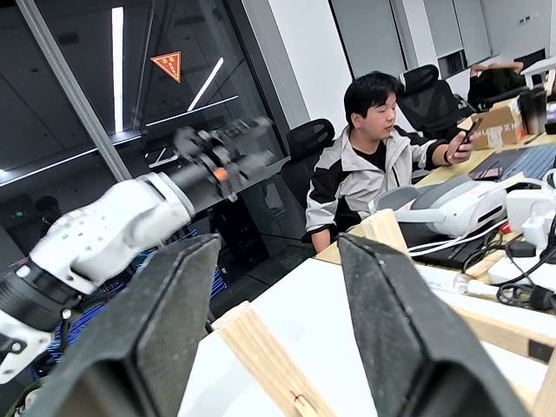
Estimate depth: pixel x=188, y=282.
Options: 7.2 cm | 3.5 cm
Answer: 7.2 cm
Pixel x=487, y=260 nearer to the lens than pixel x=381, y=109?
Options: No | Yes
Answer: Yes
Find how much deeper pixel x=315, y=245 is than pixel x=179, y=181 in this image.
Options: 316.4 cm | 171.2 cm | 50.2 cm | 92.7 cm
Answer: 92.7 cm
